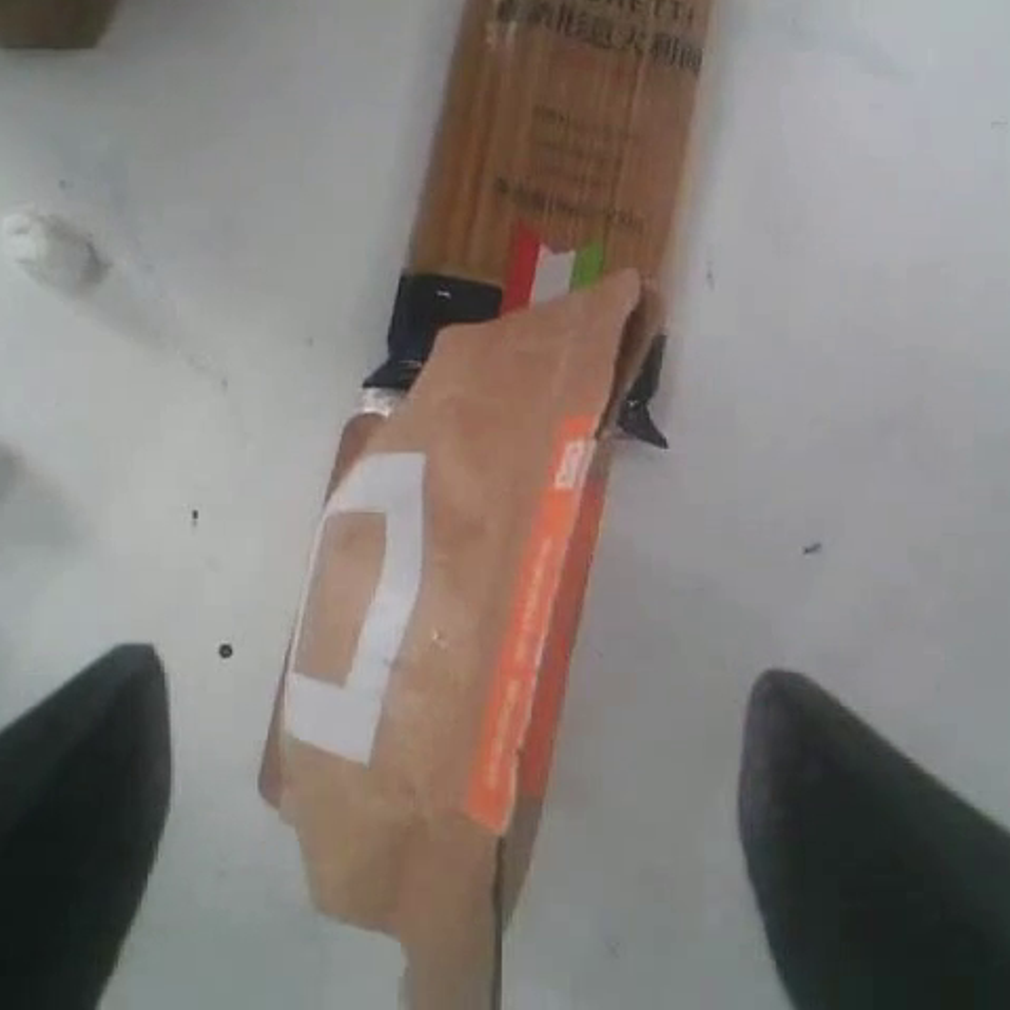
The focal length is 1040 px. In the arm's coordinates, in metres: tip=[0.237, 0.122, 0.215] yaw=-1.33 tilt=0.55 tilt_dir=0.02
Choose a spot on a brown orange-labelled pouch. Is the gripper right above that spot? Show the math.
Brown orange-labelled pouch: at (422, 684)
Where the gripper would land: (402, 703)
Error right in the picture ≈ 0.004 m
Error up in the picture ≈ 0.003 m
Picture right, in the arm's axes = (cos(yaw), sin(yaw)) = (cos(-1.33), sin(-1.33)) = (0.238, -0.971)
Picture up, in the arm's axes = (-sin(yaw), cos(yaw)) = (0.971, 0.238)
Move = error right · picture right + error up · picture up = 0.004 · (0.238, -0.971) + 0.003 · (0.971, 0.238) = (0.004, -0.003) m
Goal = tip + move = (0.237, 0.122) + (0.004, -0.003) = (0.241, 0.119) m
Distance to move = √(0.004² + (-0.003)²) = 0.005 m
Lined up (within 0.02 m)? 0.005 < 0.02, so yes
